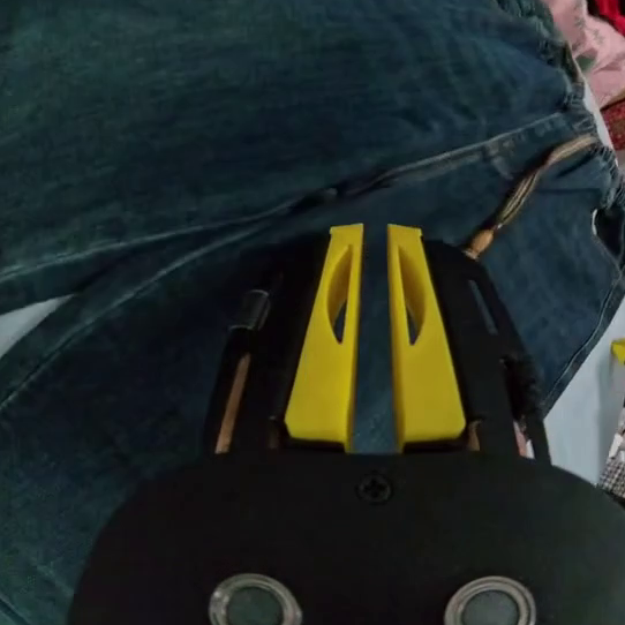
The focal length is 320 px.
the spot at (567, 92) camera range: 23 centimeters
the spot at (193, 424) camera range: 17 centimeters
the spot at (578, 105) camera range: 24 centimeters
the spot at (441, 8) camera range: 19 centimeters
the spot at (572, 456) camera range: 27 centimeters
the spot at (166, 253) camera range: 16 centimeters
